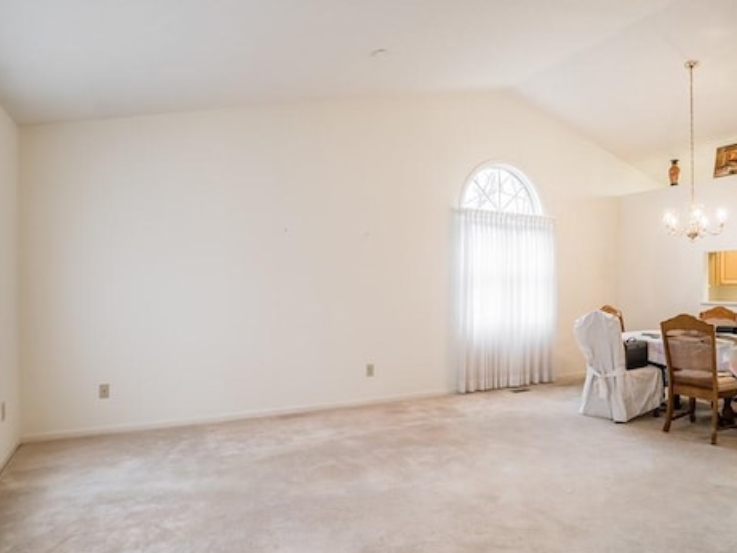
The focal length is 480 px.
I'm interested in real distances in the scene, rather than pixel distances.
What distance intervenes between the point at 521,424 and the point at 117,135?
4.21 m

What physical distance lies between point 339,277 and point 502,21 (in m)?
2.59

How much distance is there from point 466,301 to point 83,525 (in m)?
3.98

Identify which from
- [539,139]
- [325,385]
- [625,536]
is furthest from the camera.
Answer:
[539,139]

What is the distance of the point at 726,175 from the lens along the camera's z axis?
5.51 m

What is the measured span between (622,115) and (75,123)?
5.63m

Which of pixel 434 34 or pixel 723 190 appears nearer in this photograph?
pixel 434 34

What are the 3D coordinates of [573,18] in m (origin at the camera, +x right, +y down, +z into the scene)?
(1.59, -1.99, 3.77)

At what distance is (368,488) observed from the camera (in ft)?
9.33

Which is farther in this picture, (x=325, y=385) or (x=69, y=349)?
(x=325, y=385)

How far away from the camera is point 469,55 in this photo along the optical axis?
4223 mm

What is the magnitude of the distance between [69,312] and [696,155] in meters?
6.94

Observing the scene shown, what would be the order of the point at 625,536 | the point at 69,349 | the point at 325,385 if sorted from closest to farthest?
1. the point at 625,536
2. the point at 69,349
3. the point at 325,385

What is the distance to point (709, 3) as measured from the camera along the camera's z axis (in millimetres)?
3750

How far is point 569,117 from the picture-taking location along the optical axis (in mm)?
6018

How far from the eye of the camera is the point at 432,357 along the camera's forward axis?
5.25m

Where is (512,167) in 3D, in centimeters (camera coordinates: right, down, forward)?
(175, -132, 586)

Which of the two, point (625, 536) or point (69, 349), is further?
point (69, 349)

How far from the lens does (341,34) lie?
3.29m

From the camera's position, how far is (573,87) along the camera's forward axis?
5403 millimetres

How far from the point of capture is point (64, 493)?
111 inches

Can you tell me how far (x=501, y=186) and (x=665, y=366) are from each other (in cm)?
270

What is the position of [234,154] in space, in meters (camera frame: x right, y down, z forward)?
(-1.22, -1.11, 4.43)
